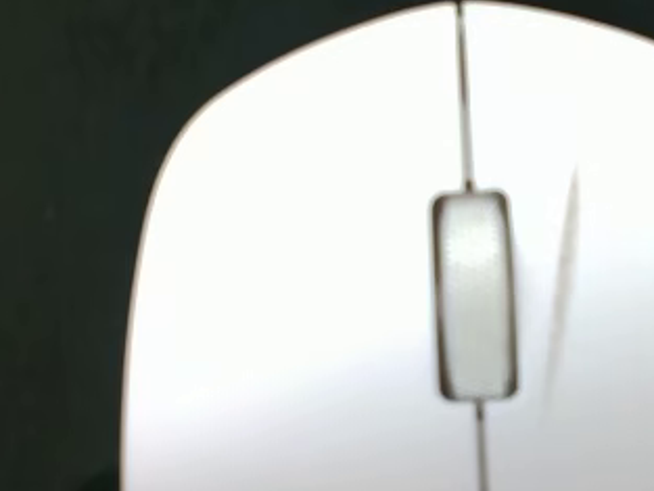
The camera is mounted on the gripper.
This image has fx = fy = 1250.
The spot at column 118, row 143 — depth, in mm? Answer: Approximately 142 mm.
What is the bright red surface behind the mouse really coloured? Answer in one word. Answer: Black
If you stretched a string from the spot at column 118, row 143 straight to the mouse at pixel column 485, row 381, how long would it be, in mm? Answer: Approximately 57 mm.
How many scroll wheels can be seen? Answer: There is one scroll wheel.
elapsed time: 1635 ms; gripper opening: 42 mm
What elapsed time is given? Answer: 1635 ms
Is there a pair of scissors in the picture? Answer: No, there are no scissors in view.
